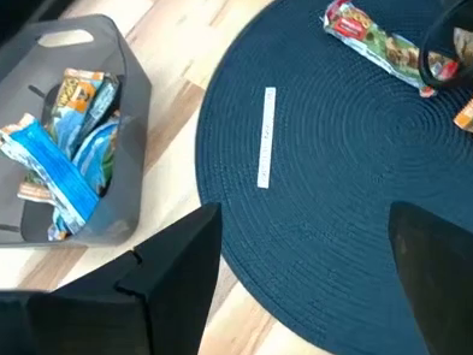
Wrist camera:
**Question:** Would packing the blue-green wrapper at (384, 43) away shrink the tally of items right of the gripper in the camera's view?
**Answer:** yes

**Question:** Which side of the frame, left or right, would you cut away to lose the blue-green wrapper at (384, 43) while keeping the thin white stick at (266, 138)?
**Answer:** right

